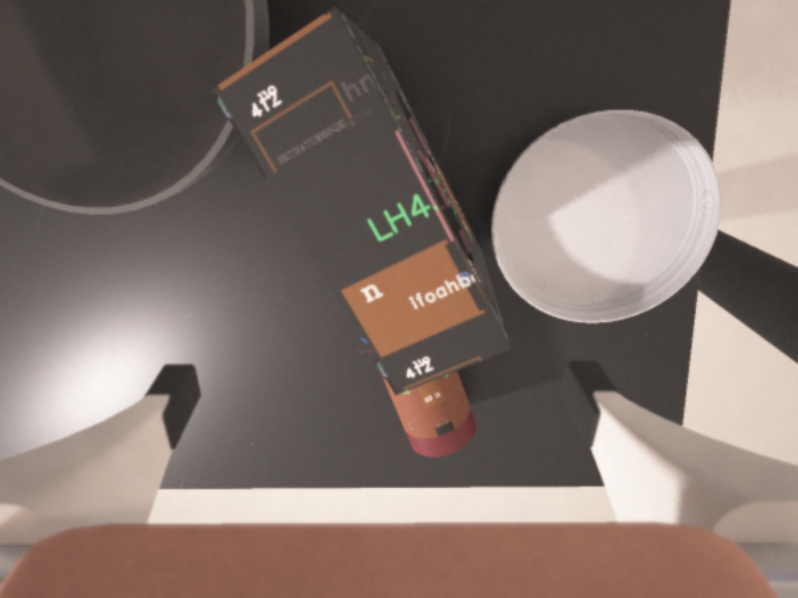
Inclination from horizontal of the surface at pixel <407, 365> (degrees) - 0°
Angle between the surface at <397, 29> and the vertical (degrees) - 90°
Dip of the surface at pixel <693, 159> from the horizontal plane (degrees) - 76°
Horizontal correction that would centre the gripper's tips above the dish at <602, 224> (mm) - 106 mm
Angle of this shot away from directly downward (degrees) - 23°
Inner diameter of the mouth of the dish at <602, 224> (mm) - 118 mm
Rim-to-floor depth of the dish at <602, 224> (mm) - 19 mm
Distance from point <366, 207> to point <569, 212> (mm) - 166 mm
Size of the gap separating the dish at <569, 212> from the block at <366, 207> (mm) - 7 mm
